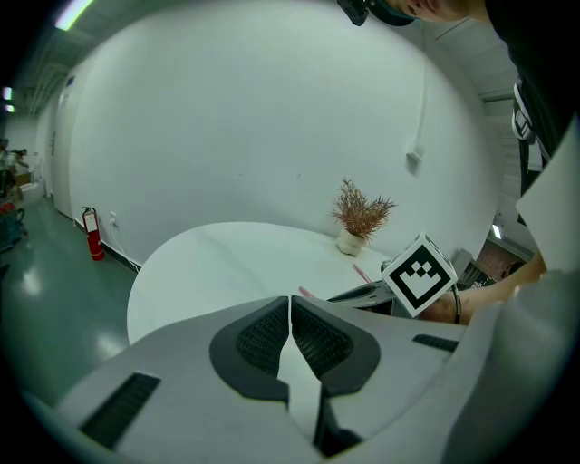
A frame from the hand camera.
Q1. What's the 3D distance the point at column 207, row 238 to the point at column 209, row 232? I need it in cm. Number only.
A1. 3.5

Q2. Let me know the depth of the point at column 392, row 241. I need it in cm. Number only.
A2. 69.3

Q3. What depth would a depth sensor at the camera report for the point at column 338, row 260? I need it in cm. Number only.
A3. 44.6

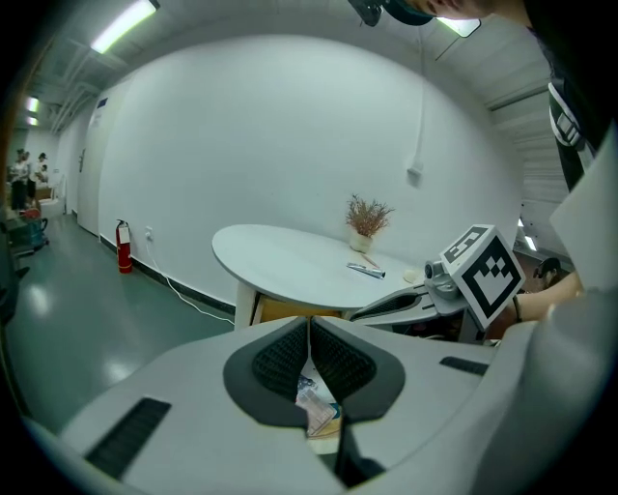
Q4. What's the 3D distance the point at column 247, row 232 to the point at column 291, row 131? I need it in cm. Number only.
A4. 65.5

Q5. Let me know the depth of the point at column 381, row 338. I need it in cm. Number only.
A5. 6.7

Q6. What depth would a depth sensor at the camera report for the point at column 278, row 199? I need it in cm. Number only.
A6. 79.9

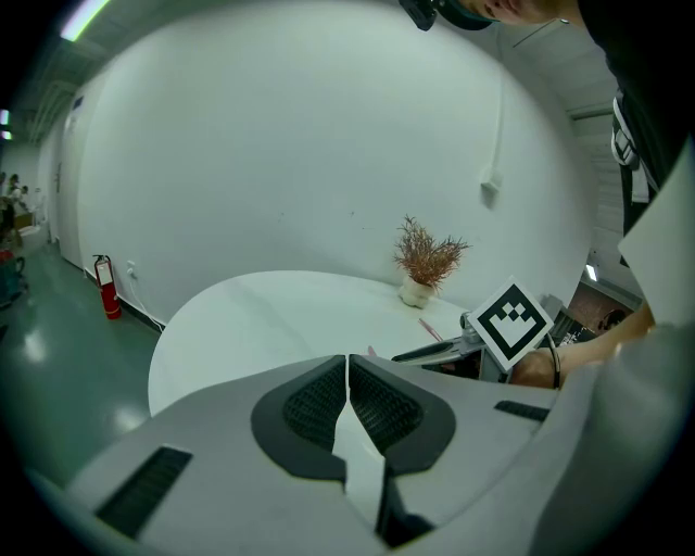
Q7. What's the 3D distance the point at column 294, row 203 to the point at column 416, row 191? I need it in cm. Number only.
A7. 45.0

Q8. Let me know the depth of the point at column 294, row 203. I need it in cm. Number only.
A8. 54.5

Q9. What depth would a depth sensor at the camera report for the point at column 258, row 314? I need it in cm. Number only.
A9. 27.3

